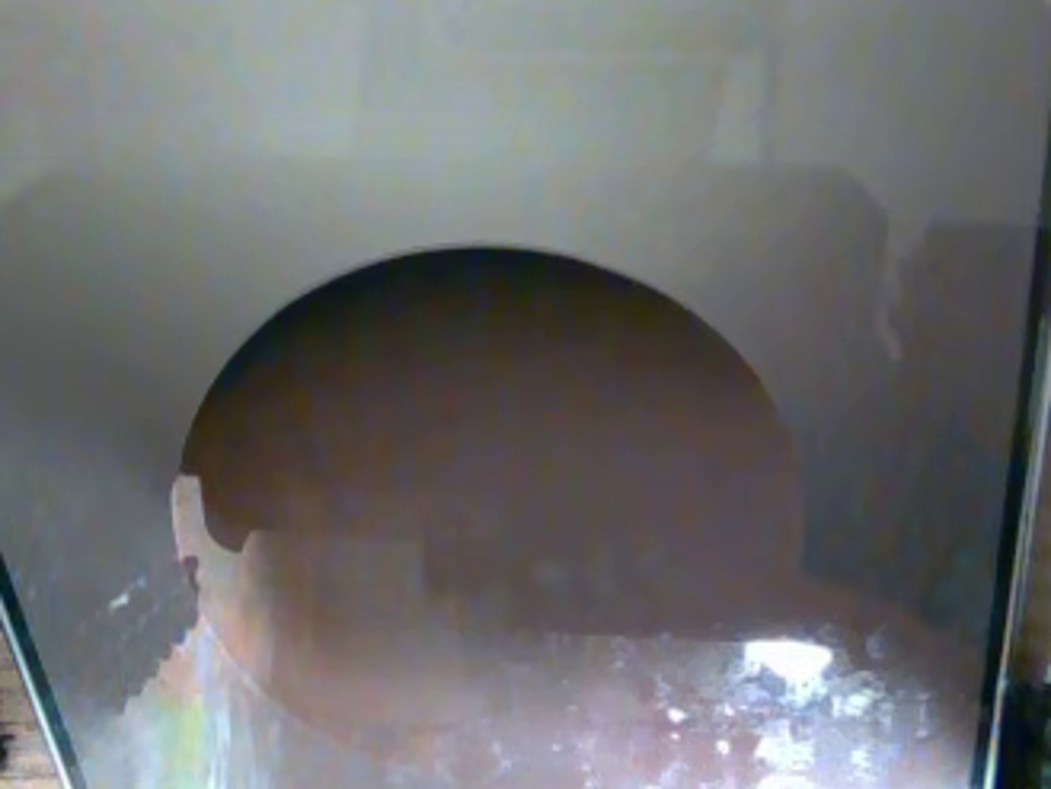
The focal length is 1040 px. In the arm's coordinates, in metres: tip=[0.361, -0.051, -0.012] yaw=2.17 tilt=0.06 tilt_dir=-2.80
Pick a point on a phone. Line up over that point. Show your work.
Phone: pixel (455, 151)
Where the gripper would land: (476, 741)
Gap right in the image ~ -0.002 m
Gap up in the image ~ 0.055 m
Image right, in the arm's axes = (cos(yaw), sin(yaw)) = (cos(2.17), sin(2.17)) = (-0.564, 0.826)
Image up, in the arm's axes = (-sin(yaw), cos(yaw)) = (-0.826, -0.564)
Move = gap right * image right + gap up * image up = -0.002 * (-0.564, 0.826) + 0.055 * (-0.826, -0.564) = (-0.044, -0.033) m
New position = tip + move = (0.361, -0.051) + (-0.044, -0.033) = (0.317, -0.084) m
Distance to move = sqrt((-0.044)**2 + (-0.033)**2) = 0.055 m
Lined up before moving (within 0.02 m)? 0.055 >= 0.02, so no
